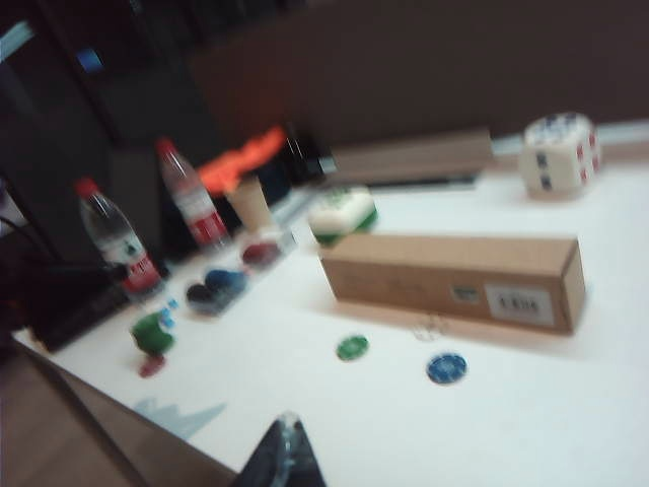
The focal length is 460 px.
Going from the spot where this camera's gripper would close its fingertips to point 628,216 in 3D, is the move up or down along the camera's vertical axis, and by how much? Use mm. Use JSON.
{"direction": "up", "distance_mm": 67}

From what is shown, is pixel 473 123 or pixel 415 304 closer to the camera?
pixel 415 304

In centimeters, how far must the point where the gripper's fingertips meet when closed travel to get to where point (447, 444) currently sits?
32.8

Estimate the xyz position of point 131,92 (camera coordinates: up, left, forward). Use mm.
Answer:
(967, 1291, 3006)

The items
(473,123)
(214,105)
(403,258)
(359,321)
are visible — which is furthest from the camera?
(214,105)

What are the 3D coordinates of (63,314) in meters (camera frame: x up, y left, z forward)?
(-0.059, 0.220, 0.383)

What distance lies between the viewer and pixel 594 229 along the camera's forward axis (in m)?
0.553

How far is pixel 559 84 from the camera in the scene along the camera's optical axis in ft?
2.354

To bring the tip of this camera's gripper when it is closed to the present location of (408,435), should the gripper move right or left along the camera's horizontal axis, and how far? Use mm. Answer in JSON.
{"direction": "right", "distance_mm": 76}

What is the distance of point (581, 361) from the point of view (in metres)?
0.401

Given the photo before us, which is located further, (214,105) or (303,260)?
(214,105)

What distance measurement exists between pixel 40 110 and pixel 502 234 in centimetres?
294.8

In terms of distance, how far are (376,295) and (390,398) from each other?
5.86 inches

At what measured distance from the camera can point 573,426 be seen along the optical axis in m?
0.354

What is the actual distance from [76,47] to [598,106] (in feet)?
9.768

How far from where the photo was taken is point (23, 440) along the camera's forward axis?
1869 millimetres

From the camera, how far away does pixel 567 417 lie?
1.189 ft

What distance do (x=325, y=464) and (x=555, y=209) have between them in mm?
443

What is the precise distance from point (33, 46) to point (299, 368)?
117.95 inches

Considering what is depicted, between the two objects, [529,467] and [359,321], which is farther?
[359,321]

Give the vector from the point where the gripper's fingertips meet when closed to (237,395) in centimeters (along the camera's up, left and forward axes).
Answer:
(-13.7, 9.6, 43.1)

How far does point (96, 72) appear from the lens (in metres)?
2.855

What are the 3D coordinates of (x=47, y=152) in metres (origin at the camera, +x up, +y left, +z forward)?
(0.532, 1.685, 2.758)

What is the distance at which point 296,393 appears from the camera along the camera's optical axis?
494 millimetres

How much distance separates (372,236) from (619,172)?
0.360 meters

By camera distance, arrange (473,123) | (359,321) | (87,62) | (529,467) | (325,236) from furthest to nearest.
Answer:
(87,62) → (473,123) → (325,236) → (359,321) → (529,467)

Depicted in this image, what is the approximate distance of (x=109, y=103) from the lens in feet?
9.570
